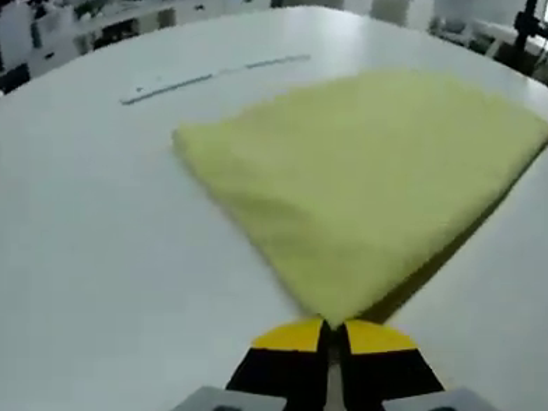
**Question:** From the camera's point of view, is the surface at (312, 112) more than 52 cm away? Return a boolean.
**Answer:** false

**Question:** From the camera's point of view, is the surface at (350, 130) more than 40 cm away? Return a boolean.
**Answer:** false

**Question:** From the camera's point of view, is the surface at (460, 122) more than 50 cm away? Return a boolean.
**Answer:** false

**Question:** From the camera's point of view, is the surface at (442, 241) more than 19 cm away? Return a boolean.
**Answer:** false

**Question:** From the camera's point of view, is the surface at (334, 250) more than 30 cm away? Return a boolean.
**Answer:** false

